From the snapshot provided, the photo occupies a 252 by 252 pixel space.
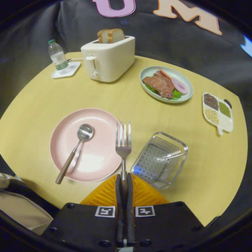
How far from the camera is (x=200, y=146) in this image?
285 millimetres

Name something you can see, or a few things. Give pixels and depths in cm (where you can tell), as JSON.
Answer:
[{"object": "fork", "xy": [123, 143]}, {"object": "spoon", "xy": [75, 150], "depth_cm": 25.8}, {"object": "pink plate", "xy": [98, 160], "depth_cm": 26.7}, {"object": "wire cutlery holder", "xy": [160, 159]}]

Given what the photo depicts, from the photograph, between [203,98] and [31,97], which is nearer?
[203,98]

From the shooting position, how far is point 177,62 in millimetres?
502

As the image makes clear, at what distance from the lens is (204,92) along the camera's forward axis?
36.0 centimetres

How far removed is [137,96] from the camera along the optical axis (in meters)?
0.37

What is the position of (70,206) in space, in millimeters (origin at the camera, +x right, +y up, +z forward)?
(-42, -69, 58)

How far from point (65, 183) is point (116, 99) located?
328mm

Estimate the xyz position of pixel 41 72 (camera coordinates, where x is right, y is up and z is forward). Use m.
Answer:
(-0.504, 0.375, 0.476)

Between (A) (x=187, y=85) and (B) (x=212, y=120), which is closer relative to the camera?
(B) (x=212, y=120)

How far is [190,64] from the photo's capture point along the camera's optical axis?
46.7 cm

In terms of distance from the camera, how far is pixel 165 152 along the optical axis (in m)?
0.27

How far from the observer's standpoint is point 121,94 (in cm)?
37.4

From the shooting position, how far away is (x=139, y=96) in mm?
367

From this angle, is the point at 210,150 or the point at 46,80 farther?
the point at 46,80

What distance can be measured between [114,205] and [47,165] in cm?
29.6

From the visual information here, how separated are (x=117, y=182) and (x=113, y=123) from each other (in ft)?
0.68

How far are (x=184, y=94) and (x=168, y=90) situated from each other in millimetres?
90
